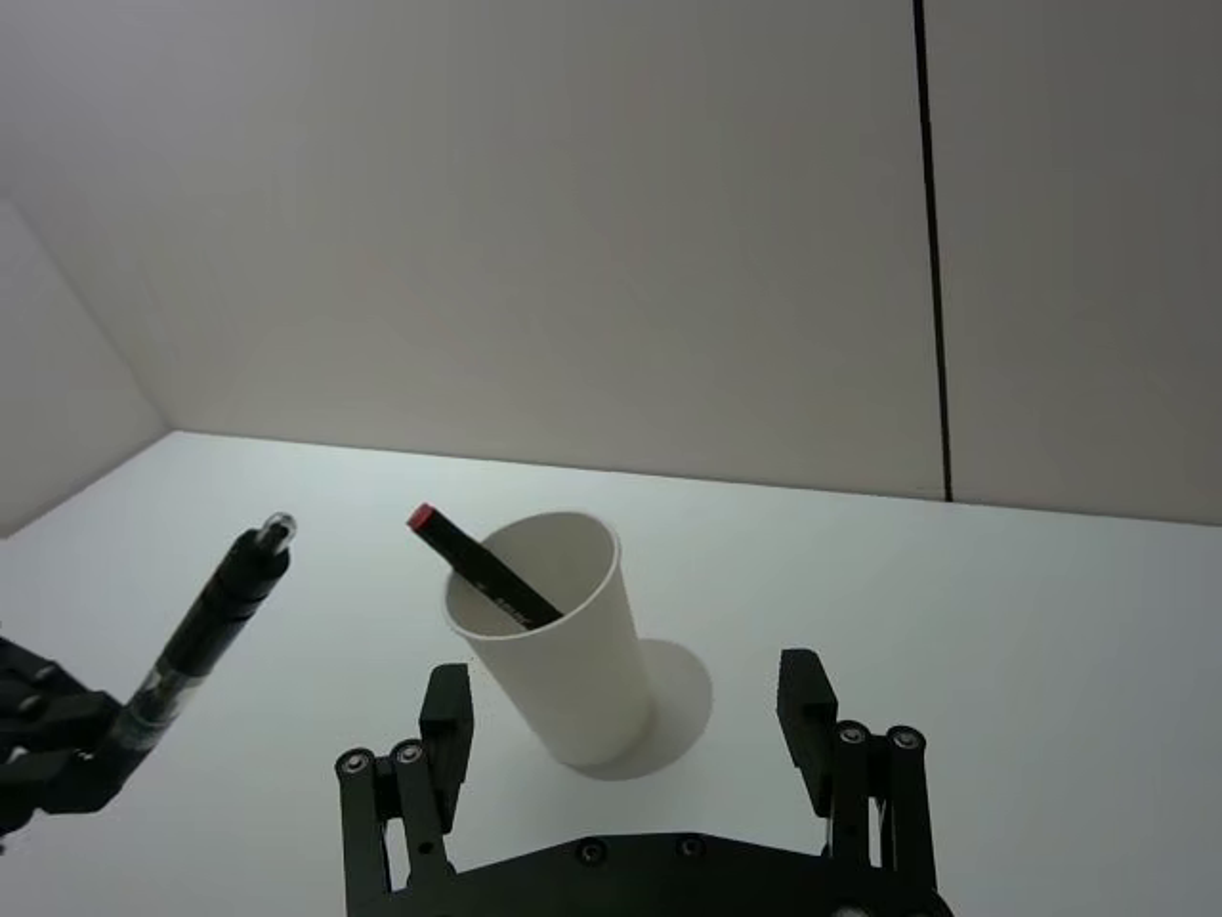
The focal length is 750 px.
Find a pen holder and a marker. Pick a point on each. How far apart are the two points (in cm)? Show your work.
Pen holder: pixel (575, 679), depth ≈ 33.8 cm
Marker: pixel (472, 562), depth ≈ 36.3 cm
Difference across the image ≈ 7.1 cm
Depth difference = 36.3 − 33.8 = 2.5 cm
Total distance = √(difference across the image² + depth difference²) = √(7.1² + 2.5²) = 7.5 cm
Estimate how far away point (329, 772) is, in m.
0.445
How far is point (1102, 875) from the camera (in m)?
0.297
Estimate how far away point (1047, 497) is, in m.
0.443
